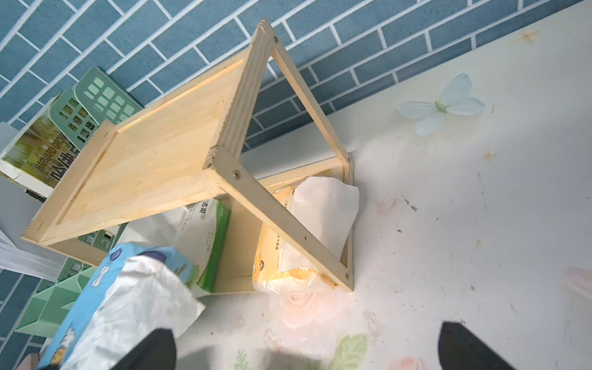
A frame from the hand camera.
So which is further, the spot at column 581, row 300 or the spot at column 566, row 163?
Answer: The spot at column 566, row 163.
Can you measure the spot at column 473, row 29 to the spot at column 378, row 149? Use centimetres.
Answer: 23.6 cm.
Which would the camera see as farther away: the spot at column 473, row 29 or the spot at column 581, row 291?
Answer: The spot at column 473, row 29.
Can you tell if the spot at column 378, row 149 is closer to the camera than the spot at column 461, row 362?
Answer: Nope.
